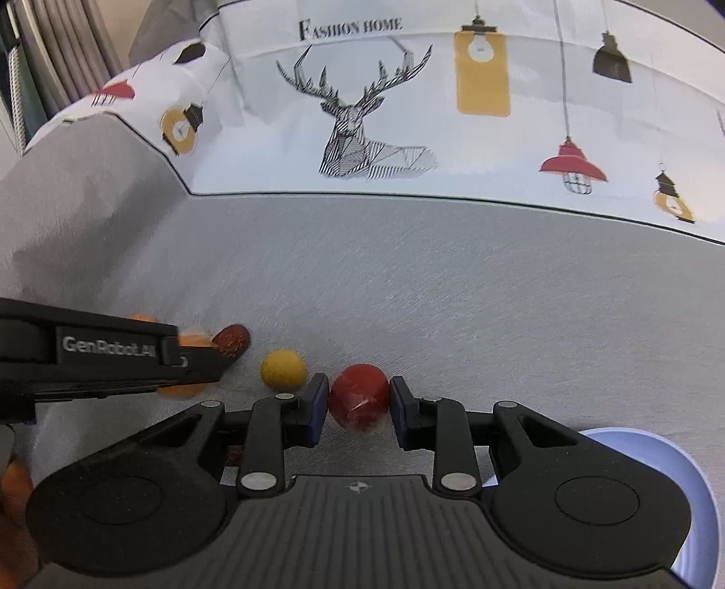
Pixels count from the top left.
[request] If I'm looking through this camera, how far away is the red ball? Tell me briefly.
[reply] I'd estimate 13.1 centimeters.
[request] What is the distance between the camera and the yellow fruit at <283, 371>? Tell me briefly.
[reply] Approximately 19.5 centimeters.
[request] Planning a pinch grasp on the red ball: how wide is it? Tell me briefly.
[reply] I'd estimate 2.8 centimeters.
